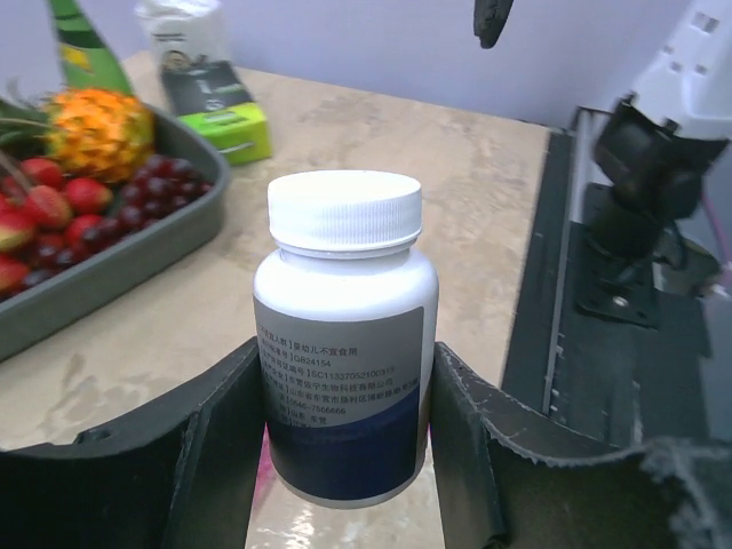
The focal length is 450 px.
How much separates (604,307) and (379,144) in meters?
0.342

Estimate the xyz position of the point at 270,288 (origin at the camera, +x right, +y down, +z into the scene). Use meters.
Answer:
(-0.024, 0.003, 0.106)

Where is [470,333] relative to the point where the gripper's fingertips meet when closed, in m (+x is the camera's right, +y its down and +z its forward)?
(0.093, 0.024, 0.243)

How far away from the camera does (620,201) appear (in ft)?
1.312

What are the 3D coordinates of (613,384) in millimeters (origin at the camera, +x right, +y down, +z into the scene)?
(192, 85, 353)

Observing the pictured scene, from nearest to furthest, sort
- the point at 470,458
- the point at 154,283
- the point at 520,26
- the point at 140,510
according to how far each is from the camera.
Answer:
the point at 140,510, the point at 470,458, the point at 154,283, the point at 520,26

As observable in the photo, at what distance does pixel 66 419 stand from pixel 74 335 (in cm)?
7.9

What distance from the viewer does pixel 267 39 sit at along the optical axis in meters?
0.738

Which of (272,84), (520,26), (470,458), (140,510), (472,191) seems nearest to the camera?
(140,510)

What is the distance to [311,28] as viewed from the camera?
0.697m

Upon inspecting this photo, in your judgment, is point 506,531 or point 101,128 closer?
point 506,531

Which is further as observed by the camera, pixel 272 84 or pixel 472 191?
pixel 272 84

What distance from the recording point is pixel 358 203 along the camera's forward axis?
0.096 meters

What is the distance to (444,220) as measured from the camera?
0.489m

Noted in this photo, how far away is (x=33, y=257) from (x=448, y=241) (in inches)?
15.31

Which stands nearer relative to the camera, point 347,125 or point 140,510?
point 140,510

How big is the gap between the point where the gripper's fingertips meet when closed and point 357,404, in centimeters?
4.0

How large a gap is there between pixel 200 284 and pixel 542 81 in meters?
0.549

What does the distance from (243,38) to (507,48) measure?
1.437 feet

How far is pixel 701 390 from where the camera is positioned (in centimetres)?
34.8

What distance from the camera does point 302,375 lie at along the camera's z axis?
10.7cm

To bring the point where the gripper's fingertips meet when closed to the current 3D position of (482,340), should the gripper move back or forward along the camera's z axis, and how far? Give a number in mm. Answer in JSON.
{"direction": "forward", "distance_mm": 237}

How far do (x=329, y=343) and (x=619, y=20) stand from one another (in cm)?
65.7

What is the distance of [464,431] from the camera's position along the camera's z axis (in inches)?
3.47

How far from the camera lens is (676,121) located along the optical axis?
0.324 m

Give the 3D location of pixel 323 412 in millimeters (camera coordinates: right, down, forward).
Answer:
(-12, 33, 110)

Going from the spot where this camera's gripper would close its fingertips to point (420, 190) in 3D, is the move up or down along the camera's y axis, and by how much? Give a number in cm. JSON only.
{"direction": "up", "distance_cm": 4.6}
